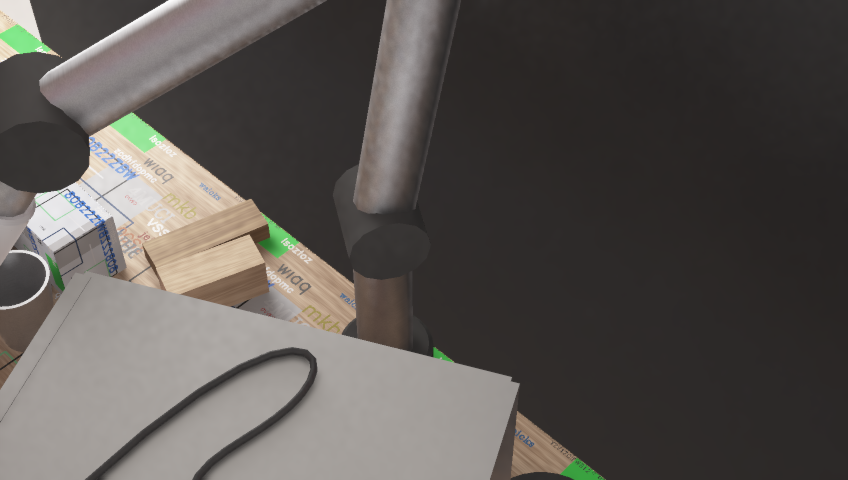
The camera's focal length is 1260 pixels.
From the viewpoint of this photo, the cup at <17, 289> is 46 in away.
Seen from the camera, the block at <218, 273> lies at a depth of 46 in.
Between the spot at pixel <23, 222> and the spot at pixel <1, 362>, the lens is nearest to the spot at pixel <23, 222>.
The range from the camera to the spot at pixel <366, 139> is 37 in.
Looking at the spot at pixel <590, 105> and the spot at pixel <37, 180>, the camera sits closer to the spot at pixel <37, 180>.
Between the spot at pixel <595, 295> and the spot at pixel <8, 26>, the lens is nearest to the spot at pixel <595, 295>.
